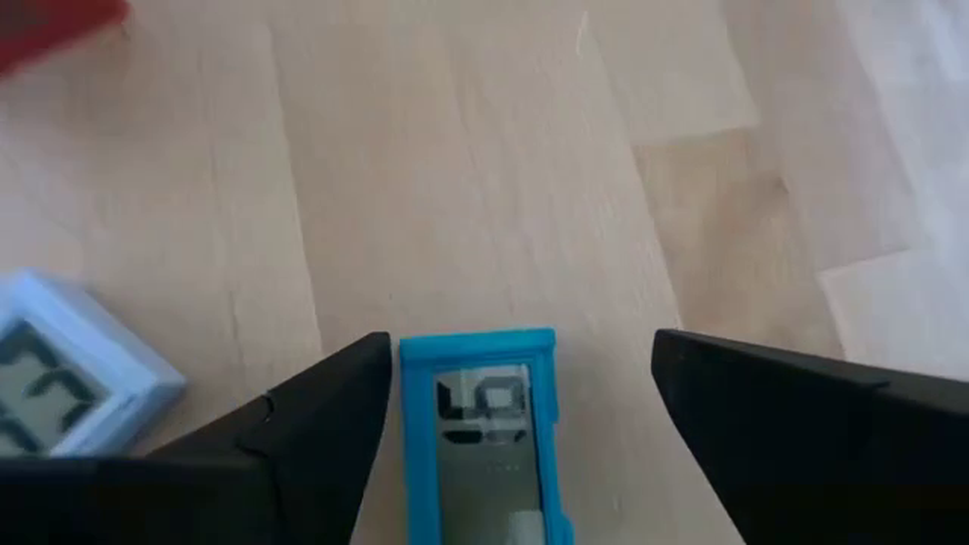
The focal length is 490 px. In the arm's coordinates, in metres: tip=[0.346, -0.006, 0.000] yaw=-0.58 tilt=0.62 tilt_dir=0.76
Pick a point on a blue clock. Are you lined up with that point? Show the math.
Blue clock: pixel (483, 436)
Where the gripper would land if it went straight down: (529, 355)
Offset right in the image: about -0.010 m
Offset up in the image: about -0.017 m
Image right, in the arm's axes = (cos(yaw), sin(yaw)) = (cos(-0.58), sin(-0.58)) = (0.836, -0.548)
Image up, in the arm's axes = (-sin(yaw), cos(yaw)) = (0.548, 0.836)
Move = offset right * image right + offset up * image up = -0.010 * (0.836, -0.548) + (-0.017) * (0.548, 0.836) = (-0.018, -0.009) m
New position = tip + move = (0.346, -0.006) + (-0.018, -0.009) = (0.328, -0.015) m
Distance to move = sqrt((-0.018)^2 + (-0.009)^2) = 0.02012 m
Lined up (within 0.02 m)? 0.02012 >= 0.02, so no
